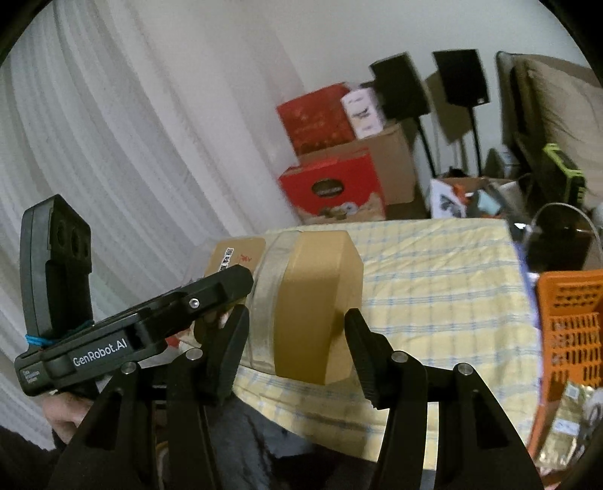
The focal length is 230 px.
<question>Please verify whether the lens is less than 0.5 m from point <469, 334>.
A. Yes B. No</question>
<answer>A.</answer>
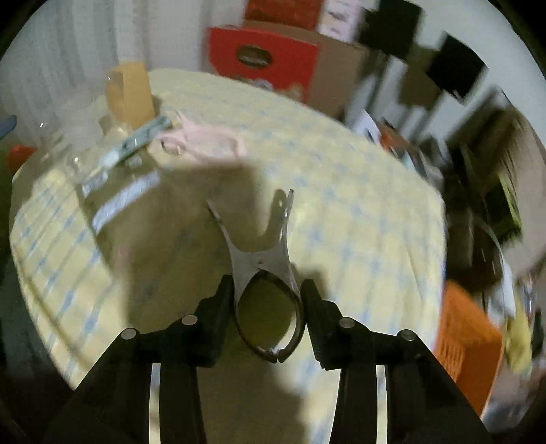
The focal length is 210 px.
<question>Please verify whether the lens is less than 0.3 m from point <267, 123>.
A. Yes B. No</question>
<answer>A.</answer>
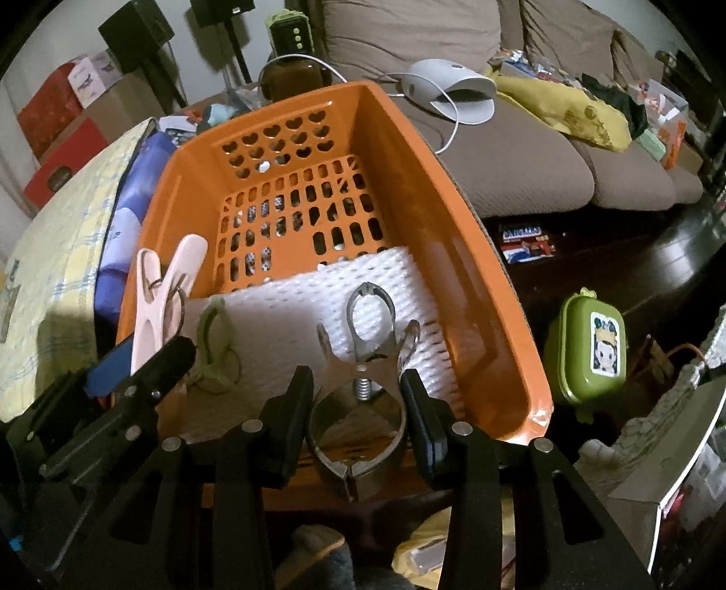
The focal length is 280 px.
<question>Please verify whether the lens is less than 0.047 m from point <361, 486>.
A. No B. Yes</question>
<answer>A.</answer>
